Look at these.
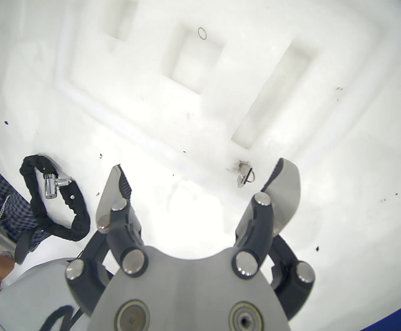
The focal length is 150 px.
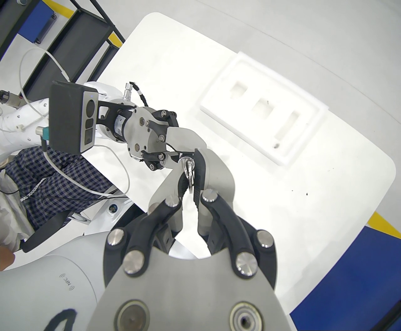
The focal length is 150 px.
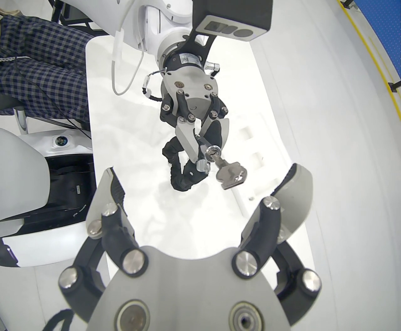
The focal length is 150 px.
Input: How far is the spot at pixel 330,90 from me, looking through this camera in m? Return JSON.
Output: {"value_m": 1.447}
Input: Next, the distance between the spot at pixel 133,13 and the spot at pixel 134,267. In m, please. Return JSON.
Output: {"value_m": 0.326}
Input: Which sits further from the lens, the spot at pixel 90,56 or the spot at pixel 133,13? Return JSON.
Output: {"value": "spot at pixel 90,56"}
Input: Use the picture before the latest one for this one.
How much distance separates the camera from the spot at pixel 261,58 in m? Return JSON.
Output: {"value_m": 1.090}
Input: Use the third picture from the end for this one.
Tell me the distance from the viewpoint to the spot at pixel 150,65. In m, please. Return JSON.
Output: {"value_m": 0.161}
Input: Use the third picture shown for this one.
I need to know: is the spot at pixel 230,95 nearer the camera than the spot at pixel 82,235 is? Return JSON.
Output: {"value": true}
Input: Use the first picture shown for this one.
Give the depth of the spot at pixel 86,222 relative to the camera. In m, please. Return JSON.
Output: {"value_m": 0.306}
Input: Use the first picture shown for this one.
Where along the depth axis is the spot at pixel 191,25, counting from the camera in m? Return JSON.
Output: {"value_m": 0.139}
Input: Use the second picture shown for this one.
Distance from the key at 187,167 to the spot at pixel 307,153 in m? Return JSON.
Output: {"value_m": 0.471}
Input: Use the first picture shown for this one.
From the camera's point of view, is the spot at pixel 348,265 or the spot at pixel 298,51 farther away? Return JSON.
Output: {"value": "spot at pixel 348,265"}
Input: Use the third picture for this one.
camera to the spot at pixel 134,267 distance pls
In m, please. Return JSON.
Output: {"value_m": 0.056}
